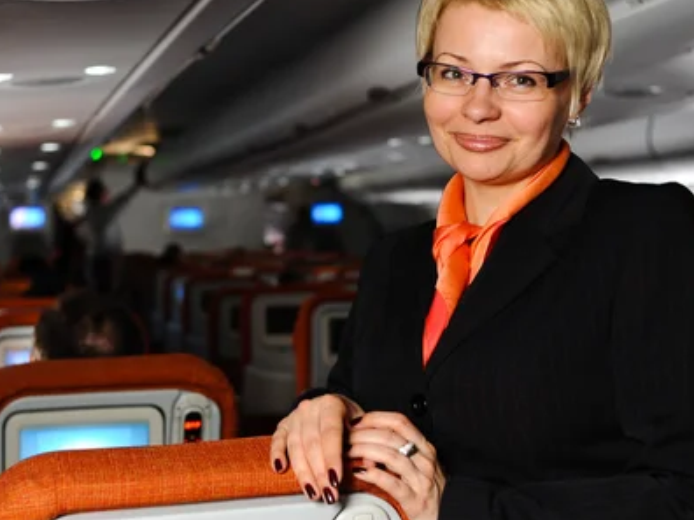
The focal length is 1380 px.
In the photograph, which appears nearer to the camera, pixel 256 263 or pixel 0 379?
pixel 0 379

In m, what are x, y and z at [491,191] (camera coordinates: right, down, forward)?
(0.21, -0.10, 1.99)

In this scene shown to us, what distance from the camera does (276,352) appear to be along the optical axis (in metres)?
8.67

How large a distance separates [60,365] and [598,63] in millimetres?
2216

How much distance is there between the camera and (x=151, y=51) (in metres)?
6.30

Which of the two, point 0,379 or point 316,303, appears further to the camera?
point 316,303

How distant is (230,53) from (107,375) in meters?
7.89

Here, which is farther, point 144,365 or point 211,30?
point 211,30

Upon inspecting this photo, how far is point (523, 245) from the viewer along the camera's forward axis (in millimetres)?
1881

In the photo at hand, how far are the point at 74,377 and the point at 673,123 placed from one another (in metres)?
8.08

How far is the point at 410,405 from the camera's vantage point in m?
1.92

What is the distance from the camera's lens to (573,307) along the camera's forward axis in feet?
5.92

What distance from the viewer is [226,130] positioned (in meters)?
15.4

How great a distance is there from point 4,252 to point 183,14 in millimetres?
27839

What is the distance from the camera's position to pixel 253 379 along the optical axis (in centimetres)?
862

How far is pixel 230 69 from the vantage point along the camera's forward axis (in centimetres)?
1251

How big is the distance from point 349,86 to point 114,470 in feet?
24.3

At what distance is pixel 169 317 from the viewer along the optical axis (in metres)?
13.5

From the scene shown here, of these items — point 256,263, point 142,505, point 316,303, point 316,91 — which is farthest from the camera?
point 256,263

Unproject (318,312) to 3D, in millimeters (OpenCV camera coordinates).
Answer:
(-148, 269, 7081)

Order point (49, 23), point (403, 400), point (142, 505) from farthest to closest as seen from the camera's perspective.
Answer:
point (49, 23)
point (403, 400)
point (142, 505)

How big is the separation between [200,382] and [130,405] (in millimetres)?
207

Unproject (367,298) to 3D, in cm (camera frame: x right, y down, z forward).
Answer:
(3, 6, 210)
